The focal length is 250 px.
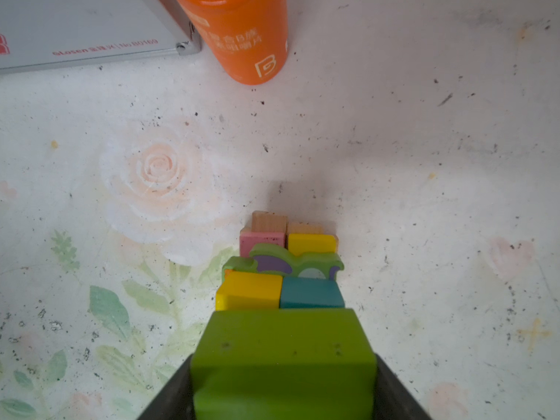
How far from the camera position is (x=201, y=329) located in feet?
0.704

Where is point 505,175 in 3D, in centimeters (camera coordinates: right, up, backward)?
(16.7, 2.4, -18.3)

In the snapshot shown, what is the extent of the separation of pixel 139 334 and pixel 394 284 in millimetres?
226

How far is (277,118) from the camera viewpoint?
0.191 metres

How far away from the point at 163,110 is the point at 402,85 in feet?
0.585

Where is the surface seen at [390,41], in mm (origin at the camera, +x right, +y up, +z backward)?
(78, 110, -180)

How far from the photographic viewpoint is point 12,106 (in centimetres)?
20.5

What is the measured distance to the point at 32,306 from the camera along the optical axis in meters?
0.225

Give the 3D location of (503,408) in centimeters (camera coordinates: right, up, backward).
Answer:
(19.5, -16.1, -20.2)

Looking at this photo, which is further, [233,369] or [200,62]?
[200,62]

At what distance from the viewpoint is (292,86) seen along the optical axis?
0.188 meters

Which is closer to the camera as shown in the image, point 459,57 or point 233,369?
point 233,369

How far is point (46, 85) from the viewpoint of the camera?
201 mm

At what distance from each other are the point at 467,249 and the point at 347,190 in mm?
103

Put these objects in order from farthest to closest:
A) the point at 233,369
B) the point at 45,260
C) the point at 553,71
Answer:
the point at 45,260
the point at 553,71
the point at 233,369

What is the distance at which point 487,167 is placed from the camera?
0.183 m

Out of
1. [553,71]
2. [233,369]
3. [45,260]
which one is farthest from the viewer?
[45,260]

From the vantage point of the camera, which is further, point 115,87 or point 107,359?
point 107,359

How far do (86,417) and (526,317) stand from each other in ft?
1.336

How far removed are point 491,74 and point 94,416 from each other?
434mm

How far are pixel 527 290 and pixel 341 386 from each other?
21.0 centimetres

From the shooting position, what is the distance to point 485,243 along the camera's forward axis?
0.189m

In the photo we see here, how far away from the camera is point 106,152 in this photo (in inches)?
8.02
